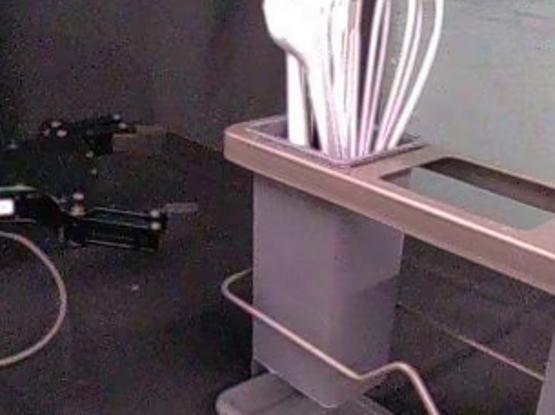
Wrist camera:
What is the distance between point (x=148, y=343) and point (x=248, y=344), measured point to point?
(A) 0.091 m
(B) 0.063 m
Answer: (B) 0.063 m
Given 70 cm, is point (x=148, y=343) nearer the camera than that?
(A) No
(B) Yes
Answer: (B) Yes
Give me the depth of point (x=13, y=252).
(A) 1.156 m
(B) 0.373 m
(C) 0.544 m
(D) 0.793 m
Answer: (C) 0.544 m
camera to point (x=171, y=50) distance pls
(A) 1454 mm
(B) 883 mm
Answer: (B) 883 mm
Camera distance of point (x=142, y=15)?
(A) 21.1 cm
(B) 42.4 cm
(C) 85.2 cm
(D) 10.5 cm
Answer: (C) 85.2 cm
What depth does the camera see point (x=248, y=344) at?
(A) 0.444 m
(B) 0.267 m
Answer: (A) 0.444 m
